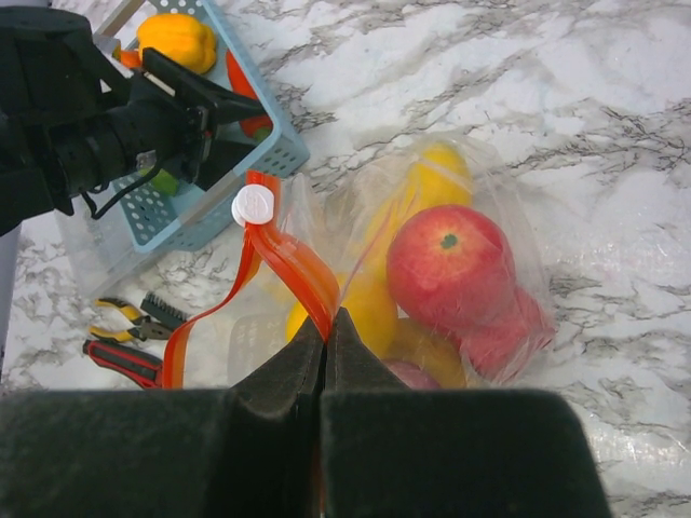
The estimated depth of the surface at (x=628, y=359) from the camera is thirty-four centimetres.
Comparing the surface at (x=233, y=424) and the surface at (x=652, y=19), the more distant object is the surface at (x=652, y=19).
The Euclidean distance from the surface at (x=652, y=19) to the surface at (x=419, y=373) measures thirty-six centimetres.
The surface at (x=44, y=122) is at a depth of twenty-eight centimetres.
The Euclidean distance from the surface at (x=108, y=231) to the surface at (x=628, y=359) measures fifty-eight centimetres.
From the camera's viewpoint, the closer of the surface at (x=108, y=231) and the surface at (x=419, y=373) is the surface at (x=419, y=373).
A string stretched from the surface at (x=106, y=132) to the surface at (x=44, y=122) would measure four centimetres.
